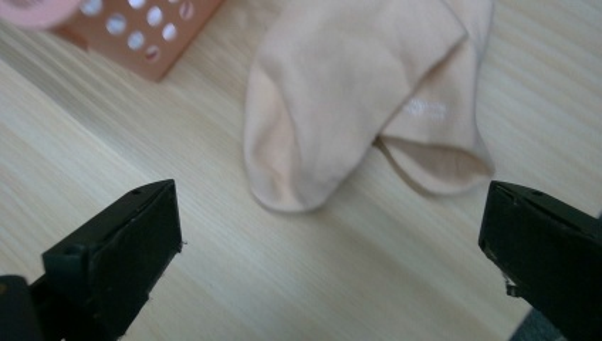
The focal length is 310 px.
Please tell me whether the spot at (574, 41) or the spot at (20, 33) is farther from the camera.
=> the spot at (20, 33)
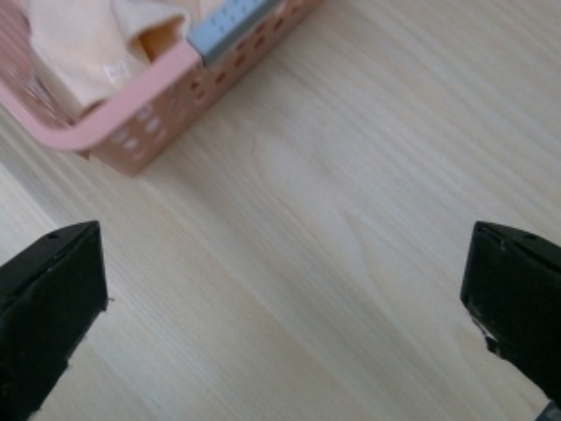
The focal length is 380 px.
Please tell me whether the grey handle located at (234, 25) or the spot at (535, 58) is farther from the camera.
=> the spot at (535, 58)
